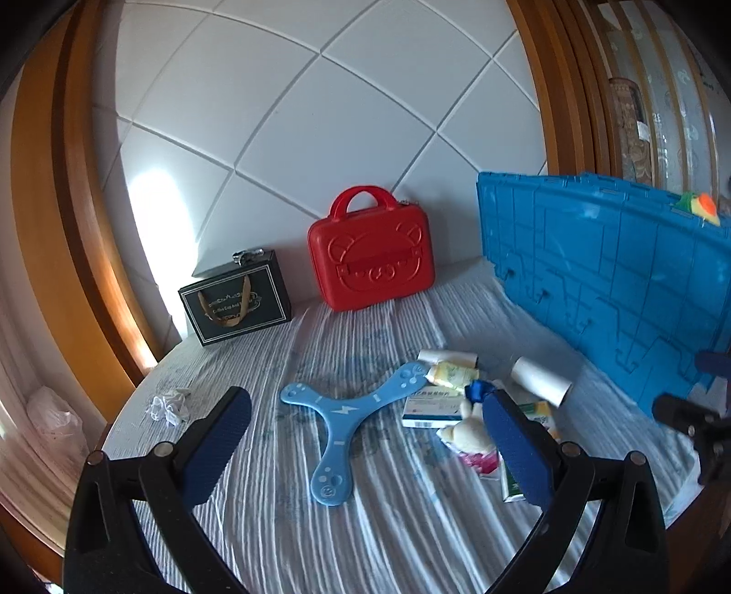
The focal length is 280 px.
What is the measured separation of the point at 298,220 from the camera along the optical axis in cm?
75.2

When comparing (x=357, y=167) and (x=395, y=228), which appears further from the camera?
(x=357, y=167)

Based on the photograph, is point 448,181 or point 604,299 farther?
point 448,181

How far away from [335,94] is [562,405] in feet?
2.904

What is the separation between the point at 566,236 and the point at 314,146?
0.652m

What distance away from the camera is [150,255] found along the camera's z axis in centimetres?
67.3

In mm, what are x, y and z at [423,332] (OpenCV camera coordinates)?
(127, 50, 591)

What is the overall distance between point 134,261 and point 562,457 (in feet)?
3.325

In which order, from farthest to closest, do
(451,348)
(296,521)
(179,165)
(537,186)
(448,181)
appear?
(448,181) → (179,165) → (451,348) → (537,186) → (296,521)

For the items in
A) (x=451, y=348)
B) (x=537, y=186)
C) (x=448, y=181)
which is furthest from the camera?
(x=448, y=181)

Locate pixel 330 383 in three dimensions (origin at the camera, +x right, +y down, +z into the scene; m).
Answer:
(-0.063, 0.137, 0.504)

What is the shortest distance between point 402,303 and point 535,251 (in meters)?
0.373

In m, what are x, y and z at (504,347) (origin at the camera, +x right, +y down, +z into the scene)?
(0.269, 0.074, 0.489)

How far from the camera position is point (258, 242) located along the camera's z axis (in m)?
0.750

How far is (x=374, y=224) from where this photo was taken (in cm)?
62.7

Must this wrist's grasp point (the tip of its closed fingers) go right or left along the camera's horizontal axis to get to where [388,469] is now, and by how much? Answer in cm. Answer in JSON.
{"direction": "right", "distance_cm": 3.3}

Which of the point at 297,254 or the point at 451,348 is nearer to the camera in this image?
the point at 451,348

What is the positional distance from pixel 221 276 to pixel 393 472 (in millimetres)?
599

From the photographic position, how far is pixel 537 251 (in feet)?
1.370

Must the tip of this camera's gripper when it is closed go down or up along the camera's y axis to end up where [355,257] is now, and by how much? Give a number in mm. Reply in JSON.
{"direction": "up", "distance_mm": 157}

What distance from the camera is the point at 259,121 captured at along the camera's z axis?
602mm

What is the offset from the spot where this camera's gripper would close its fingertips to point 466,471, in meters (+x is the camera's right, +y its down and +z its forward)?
(0.130, 0.171, 0.165)

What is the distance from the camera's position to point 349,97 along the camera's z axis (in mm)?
624

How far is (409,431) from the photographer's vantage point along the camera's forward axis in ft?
1.242

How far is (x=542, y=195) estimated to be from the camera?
0.360 meters

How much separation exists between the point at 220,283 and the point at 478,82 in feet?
3.344

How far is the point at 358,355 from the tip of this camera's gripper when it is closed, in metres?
0.439
